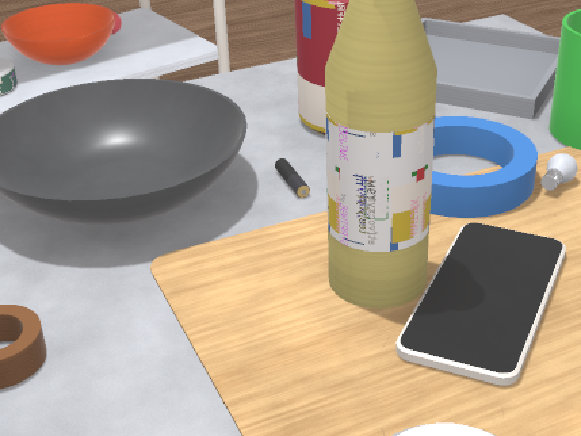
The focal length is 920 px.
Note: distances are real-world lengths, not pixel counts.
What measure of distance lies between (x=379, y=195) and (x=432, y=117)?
5.1 centimetres

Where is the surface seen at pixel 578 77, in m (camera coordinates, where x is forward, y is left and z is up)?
(0.669, -0.213, 0.104)

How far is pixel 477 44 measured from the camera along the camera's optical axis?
0.880 metres

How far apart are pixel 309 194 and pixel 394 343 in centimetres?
17.5

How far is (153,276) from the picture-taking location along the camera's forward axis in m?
0.575

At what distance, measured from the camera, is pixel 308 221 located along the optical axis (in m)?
0.621

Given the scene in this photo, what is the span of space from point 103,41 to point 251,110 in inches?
28.38

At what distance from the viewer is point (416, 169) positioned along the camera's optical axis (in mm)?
494

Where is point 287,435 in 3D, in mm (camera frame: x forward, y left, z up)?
(453, 1, -107)

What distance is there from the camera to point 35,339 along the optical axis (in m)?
0.500

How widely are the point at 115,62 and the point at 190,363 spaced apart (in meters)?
1.013

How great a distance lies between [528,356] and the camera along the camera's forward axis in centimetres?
49.5

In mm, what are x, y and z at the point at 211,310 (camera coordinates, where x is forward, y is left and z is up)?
(541, 46, -54)

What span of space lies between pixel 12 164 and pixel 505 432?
1.300 ft

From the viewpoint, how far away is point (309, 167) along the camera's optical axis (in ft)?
2.260

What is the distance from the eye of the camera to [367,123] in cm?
47.5

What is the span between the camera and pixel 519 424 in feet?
1.483
